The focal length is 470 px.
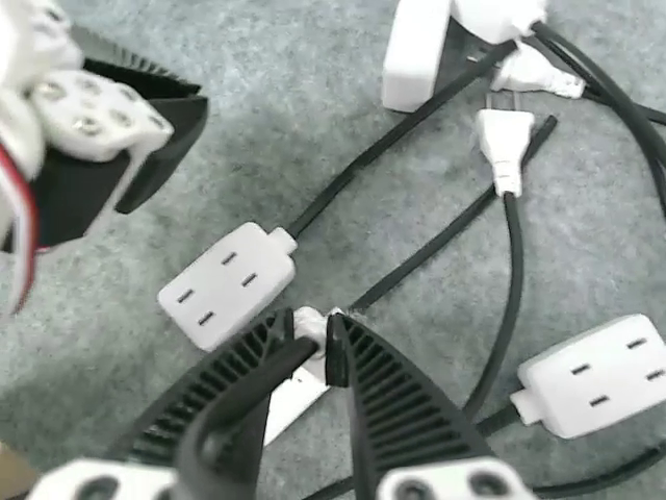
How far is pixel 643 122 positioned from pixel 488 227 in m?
0.079

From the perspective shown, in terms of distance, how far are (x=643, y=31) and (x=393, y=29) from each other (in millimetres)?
124

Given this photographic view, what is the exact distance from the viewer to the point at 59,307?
0.672 feet

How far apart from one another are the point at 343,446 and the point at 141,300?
10.5 centimetres

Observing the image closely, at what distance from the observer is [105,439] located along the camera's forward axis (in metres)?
0.192

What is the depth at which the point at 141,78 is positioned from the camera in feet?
0.511

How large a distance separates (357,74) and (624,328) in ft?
0.507

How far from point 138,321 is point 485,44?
0.201 metres

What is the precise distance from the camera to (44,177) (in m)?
0.103

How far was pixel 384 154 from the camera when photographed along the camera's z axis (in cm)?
21.1

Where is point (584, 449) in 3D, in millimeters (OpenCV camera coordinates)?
(92, 76, 180)

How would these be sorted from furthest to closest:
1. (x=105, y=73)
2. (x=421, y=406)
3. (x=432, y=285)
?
(x=432, y=285), (x=105, y=73), (x=421, y=406)

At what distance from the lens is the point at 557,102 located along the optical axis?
0.213 metres

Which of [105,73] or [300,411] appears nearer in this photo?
[105,73]

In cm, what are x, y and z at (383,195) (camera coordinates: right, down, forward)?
(1.8, -2.4, 20.7)

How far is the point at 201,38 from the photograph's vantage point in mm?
230

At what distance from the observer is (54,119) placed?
9.9 cm

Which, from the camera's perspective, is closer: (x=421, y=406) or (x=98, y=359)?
(x=421, y=406)

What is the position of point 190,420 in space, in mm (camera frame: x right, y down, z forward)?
(-28, 31, 87)

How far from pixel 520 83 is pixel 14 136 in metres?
0.192

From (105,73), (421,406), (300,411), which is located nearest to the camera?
(421,406)

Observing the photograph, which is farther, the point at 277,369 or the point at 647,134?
the point at 647,134

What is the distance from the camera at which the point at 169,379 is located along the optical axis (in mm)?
195
